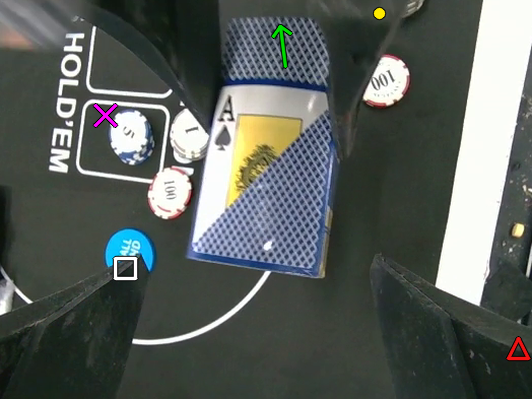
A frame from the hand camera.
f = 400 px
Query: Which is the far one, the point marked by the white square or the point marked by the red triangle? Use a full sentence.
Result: Between the point marked by the red triangle and the point marked by the white square, the one that lies farther from the camera is the point marked by the white square.
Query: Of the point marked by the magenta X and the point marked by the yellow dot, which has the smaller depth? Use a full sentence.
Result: Looking at the point marked by the magenta X and the point marked by the yellow dot, what sits nearer the lens is the point marked by the yellow dot.
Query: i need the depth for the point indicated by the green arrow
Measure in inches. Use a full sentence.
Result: The distance from the camera to the point indicated by the green arrow is 7.8 inches.
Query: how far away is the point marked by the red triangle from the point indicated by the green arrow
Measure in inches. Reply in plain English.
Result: Straight-line distance, the point indicated by the green arrow to the point marked by the red triangle: 7.0 inches.
